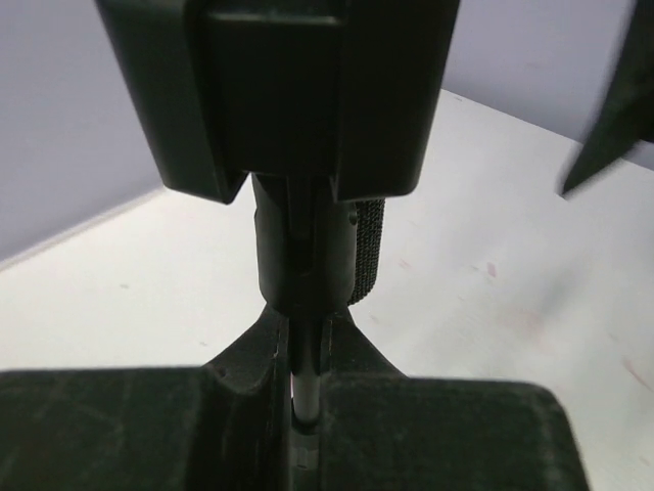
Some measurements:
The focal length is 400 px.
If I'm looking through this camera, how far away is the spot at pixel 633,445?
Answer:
~31.8 centimeters
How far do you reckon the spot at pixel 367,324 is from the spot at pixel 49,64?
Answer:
~41.8 centimeters
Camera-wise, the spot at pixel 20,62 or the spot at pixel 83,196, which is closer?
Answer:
the spot at pixel 20,62
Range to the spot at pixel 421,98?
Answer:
~6.1 centimeters
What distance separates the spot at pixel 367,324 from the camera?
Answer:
~40.3 centimeters
